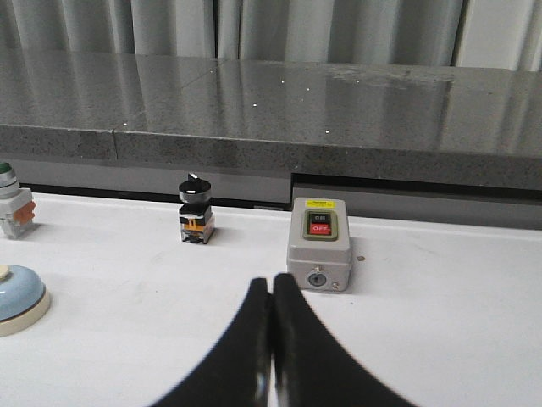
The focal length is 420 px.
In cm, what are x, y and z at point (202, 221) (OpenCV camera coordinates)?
(-7.1, 3.1, 45.4)

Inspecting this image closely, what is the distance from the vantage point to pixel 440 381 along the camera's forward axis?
0.309 metres

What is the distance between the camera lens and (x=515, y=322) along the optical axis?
0.365 m

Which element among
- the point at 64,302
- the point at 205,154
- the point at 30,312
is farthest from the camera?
the point at 205,154

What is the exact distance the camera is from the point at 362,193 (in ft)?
1.698

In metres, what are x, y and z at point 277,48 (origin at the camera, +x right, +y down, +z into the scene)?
(0.024, -0.381, 1.102)

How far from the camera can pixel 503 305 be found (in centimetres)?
38.4

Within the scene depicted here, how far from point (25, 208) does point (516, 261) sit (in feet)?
1.757

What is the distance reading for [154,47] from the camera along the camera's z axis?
3.637 ft

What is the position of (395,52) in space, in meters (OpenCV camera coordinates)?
(0.319, -0.351, 1.048)

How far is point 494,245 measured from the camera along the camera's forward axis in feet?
1.558

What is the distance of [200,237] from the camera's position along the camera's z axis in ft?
1.521

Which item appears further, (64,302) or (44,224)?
(44,224)

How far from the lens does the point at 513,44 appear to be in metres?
0.972

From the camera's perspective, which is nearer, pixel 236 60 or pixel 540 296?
pixel 540 296

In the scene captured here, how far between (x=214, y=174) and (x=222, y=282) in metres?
0.168

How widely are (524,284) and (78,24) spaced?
116.0 cm

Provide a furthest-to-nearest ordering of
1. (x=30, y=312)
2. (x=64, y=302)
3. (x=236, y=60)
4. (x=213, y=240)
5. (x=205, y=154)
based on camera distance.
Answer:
1. (x=236, y=60)
2. (x=205, y=154)
3. (x=213, y=240)
4. (x=64, y=302)
5. (x=30, y=312)

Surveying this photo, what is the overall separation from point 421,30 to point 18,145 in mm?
910

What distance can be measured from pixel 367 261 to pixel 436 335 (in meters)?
0.110

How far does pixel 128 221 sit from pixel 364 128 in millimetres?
323

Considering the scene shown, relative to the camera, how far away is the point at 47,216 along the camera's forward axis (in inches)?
20.33
